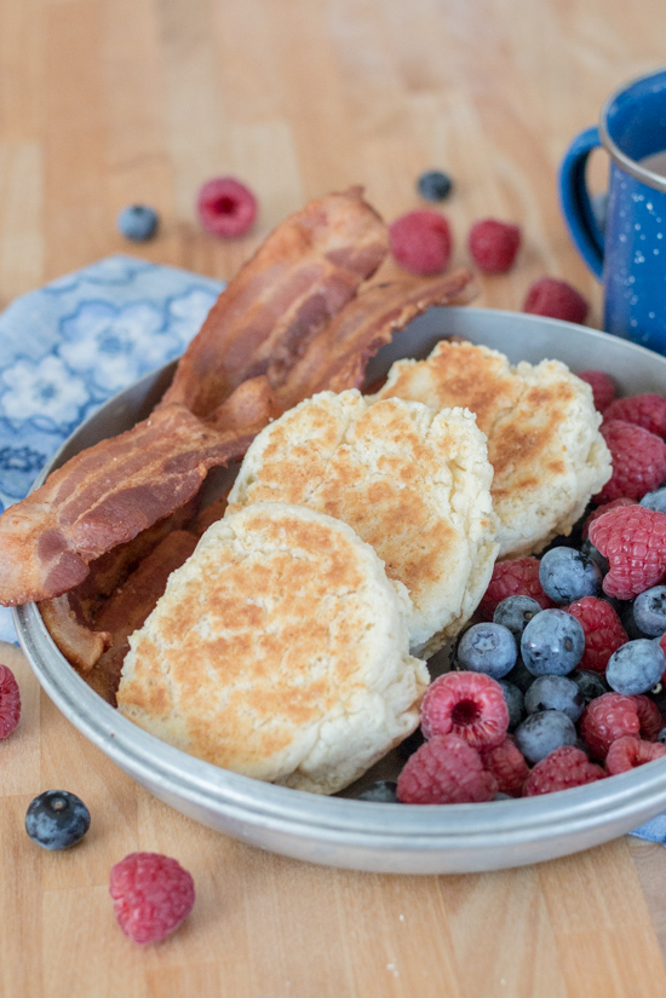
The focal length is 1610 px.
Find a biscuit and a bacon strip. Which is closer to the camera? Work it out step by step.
Biscuit: pixel (277, 653), depth ≈ 36.0 cm
Bacon strip: pixel (281, 299), depth ≈ 47.0 cm
Depths: 36.0 < 47.0
Answer: biscuit
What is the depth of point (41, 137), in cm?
63.8
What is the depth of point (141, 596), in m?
0.411
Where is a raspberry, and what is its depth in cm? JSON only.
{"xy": [446, 774], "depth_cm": 34.7}
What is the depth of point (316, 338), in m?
0.467
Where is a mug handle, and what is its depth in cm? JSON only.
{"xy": [581, 200], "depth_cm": 51.8}
